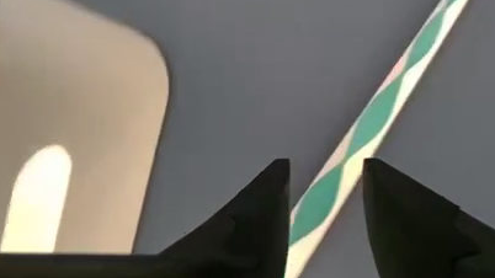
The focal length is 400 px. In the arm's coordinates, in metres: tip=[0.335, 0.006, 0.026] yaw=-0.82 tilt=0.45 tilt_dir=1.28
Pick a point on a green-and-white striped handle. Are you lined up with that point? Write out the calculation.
Green-and-white striped handle: at (383, 107)
Going straight down, the gripper lands at: (337, 162)
Offset right in the picture ~ 0.016 m
Offset up in the picture ~ 0.020 m
Picture right, in the arm's axes = (cos(yaw), sin(yaw)) = (cos(-0.82), sin(-0.82)) = (0.682, -0.731)
Picture up, in the arm's axes = (-sin(yaw), cos(yaw)) = (0.731, 0.682)
Move = offset right * picture right + offset up * picture up = 0.016 * (0.682, -0.731) + 0.020 * (0.731, 0.682) = (0.026, 0.002) m
Target = tip + move = (0.335, 0.006) + (0.026, 0.002) = (0.361, 0.008) m
Length of the move = sqrt(0.026**2 + 0.002**2) = 0.026 m
Lined up (within 0.02 m)? 0.026 >= 0.02, so no
